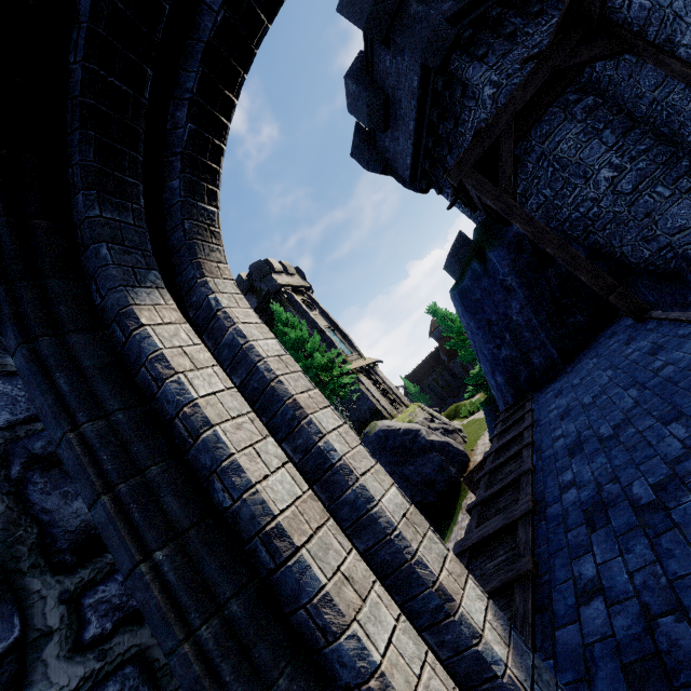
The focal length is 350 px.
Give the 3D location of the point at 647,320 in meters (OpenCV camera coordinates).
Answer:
(5.69, -0.48, 6.52)

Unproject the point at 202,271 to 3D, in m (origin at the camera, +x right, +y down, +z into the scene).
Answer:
(-0.60, -0.31, 1.46)

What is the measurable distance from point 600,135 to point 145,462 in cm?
1102

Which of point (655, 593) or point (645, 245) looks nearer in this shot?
point (655, 593)

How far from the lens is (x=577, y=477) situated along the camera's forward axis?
3572mm

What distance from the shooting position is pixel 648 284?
8.67 m

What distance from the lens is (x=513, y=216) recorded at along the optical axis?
753 centimetres

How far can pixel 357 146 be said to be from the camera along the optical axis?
14.7 meters

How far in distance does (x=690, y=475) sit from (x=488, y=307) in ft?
24.3

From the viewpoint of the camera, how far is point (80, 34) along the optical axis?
1080mm

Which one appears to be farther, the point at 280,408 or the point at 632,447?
the point at 632,447

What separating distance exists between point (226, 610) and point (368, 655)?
14.1 inches

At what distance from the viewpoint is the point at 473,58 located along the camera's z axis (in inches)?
358

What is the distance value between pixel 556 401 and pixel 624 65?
7.01 metres

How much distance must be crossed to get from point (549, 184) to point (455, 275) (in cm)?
623

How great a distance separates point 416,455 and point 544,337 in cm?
1734

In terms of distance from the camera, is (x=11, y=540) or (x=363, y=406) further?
(x=363, y=406)

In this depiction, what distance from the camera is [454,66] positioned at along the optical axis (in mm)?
9367

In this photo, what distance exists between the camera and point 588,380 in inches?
239

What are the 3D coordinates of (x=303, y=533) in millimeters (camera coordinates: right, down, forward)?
(-113, 513, 941)

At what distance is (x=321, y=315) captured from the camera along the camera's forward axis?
36.3 m

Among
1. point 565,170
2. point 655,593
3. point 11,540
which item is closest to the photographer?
point 11,540

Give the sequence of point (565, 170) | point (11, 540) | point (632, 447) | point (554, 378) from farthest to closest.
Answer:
point (565, 170), point (554, 378), point (632, 447), point (11, 540)
